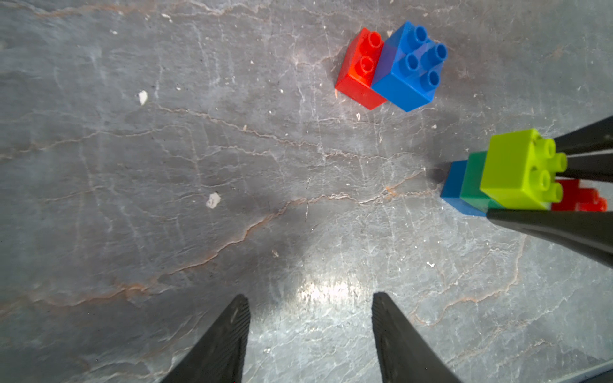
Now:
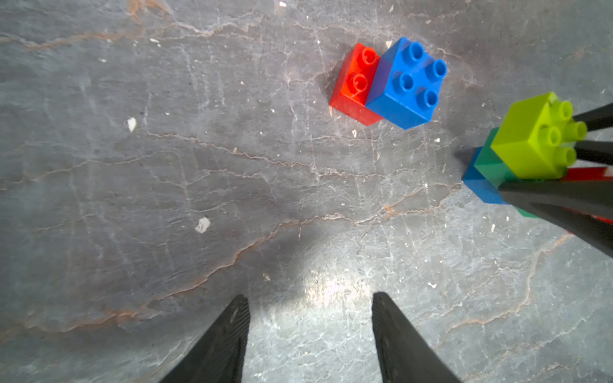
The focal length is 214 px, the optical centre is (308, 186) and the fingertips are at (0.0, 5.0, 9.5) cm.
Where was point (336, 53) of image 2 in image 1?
[341, 39]
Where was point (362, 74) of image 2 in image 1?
[369, 57]
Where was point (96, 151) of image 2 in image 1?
[106, 123]
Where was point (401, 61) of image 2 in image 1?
[406, 44]
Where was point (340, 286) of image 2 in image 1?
[346, 263]
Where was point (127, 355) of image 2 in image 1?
[137, 329]
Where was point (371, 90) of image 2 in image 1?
[377, 72]
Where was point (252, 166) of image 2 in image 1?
[261, 144]
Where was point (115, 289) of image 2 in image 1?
[125, 263]
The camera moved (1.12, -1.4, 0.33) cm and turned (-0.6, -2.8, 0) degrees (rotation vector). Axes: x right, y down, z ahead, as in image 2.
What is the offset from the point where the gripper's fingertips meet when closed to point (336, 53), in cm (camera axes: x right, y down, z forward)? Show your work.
Same point in image 1: (341, 39)
Lens distortion: small
Corrected for the turn = (341, 39) rotated by (0.6, 2.8, 0) degrees = (352, 34)
Disparity in y = 34 - 53 = -19 px
Pixels from centre = 34 - 186 = -152 px
Depth = (focal length * move down - pixels from centre * move ahead) / disparity = (214 * (-1.4) - (-152) * 0.33) / (-19) = (-299.6 - (-50.16)) / (-19) = -249.44 / (-19) = 13.1 cm
Right of the camera: about 1.7 cm
Down from the camera: about -7.6 cm
From the fingertips = (right, down, depth) - fingertips = (1.7, -7.6, 13.1) - (0.0, 5.0, 9.5) = (1.7, -12.6, 3.6) cm
Between the fingers? no
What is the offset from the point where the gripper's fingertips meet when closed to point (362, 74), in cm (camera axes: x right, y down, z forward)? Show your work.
Same point in image 1: (369, 57)
Lens distortion: small
Corrected for the turn = (369, 57) rotated by (0.6, 2.8, 0) degrees = (381, 52)
Disparity in y = 52 - 74 = -22 px
Pixels from centre = 52 - 186 = -134 px
Depth = (focal length * move down - pixels from centre * move ahead) / disparity = (214 * (-1.4) - (-134) * 0.33) / (-22) = (-299.6 - (-44.22)) / (-22) = -255.38 / (-22) = 11.6 cm
Right of the camera: about 2.9 cm
Down from the camera: about -5.7 cm
From the fingertips = (right, down, depth) - fingertips = (2.9, -5.7, 11.6) - (0.0, 5.0, 9.5) = (2.9, -10.7, 2.1) cm
Between the fingers? no
